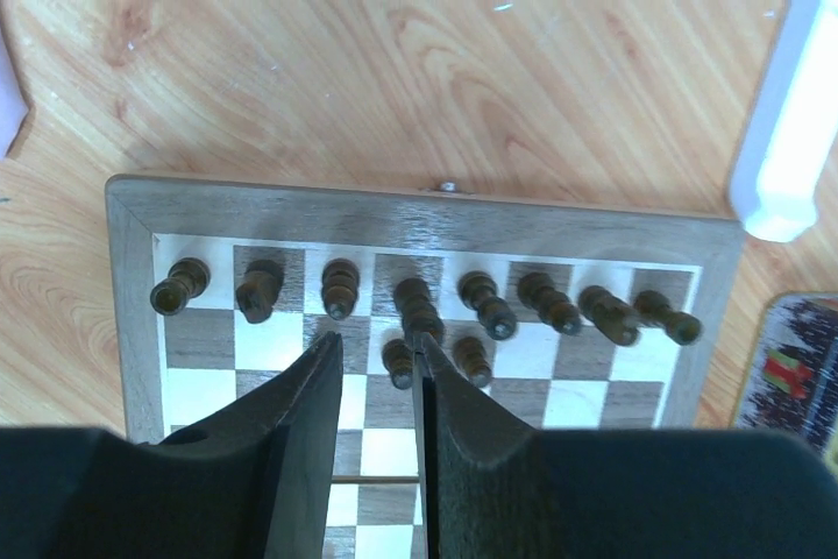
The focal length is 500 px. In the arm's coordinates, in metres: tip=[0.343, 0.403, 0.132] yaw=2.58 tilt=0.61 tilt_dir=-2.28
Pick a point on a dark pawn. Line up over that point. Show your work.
Dark pawn: at (180, 288)
Spot straight below the gripper: (366, 274)
Gap right in the picture ~ -0.071 m
Gap up in the picture ~ 0.004 m
Picture right, in the arm's axes = (cos(yaw), sin(yaw)) = (cos(2.58), sin(2.58)) = (-0.846, 0.533)
Picture up, in the arm's axes = (-sin(yaw), cos(yaw)) = (-0.533, -0.846)
Move = gap right * picture right + gap up * picture up = -0.071 * (-0.846, 0.533) + 0.004 * (-0.533, -0.846) = (0.058, -0.041) m
Goal = tip + move = (0.343, 0.403) + (0.058, -0.041) = (0.401, 0.362) m
Distance to move = sqrt(0.058**2 + (-0.041)**2) = 0.071 m
Lined up to begin with (within 0.02 m)? 0.071 >= 0.02, so no
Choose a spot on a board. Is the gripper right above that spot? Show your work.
Board: at (574, 383)
Spot straight below the gripper: (366, 274)
Gap right in the picture ~ 0.105 m
Gap up in the picture ~ -0.059 m
Picture right, in the arm's axes = (cos(yaw), sin(yaw)) = (cos(2.58), sin(2.58)) = (-0.846, 0.533)
Picture up, in the arm's axes = (-sin(yaw), cos(yaw)) = (-0.533, -0.846)
Move = gap right * picture right + gap up * picture up = 0.105 * (-0.846, 0.533) + (-0.059) * (-0.533, -0.846) = (-0.057, 0.106) m
Goal = tip + move = (0.343, 0.403) + (-0.057, 0.106) = (0.286, 0.509) m
Distance to move = sqrt((-0.057)**2 + 0.106**2) = 0.120 m
Lined up (within 0.02 m)? 0.120 >= 0.02, so no
